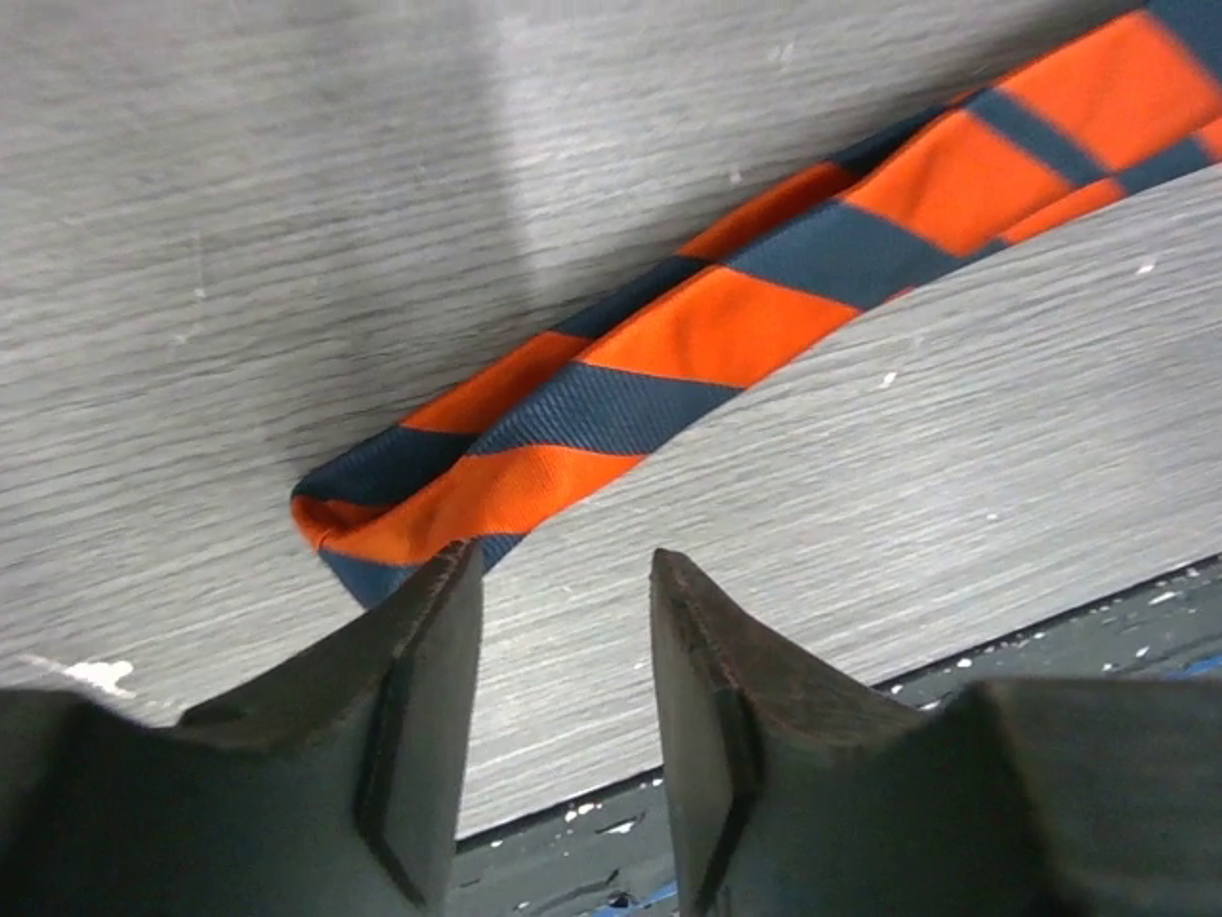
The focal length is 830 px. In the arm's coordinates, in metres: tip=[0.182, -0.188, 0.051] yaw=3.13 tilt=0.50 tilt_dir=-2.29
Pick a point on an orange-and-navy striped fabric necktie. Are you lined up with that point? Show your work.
Orange-and-navy striped fabric necktie: pixel (1198, 77)
Where the gripper would land: (534, 514)
Error right in the picture ≈ 0.147 m
Error up in the picture ≈ 0.077 m
Picture right, in the arm's axes = (cos(yaw), sin(yaw)) = (cos(3.13), sin(3.13)) = (-1.000, 0.012)
Picture up, in the arm's axes = (-sin(yaw), cos(yaw)) = (-0.012, -1.000)
Move = error right × picture right + error up × picture up = 0.147 × (-1.000, 0.012) + 0.077 × (-0.012, -1.000) = (-0.148, -0.075) m
Goal = tip + move = (0.182, -0.188) + (-0.148, -0.075) = (0.034, -0.263) m
Length of the move = √((-0.148)² + (-0.075)²) = 0.166 m
Lined up (within 0.02 m)? 0.166 ≥ 0.02, so no
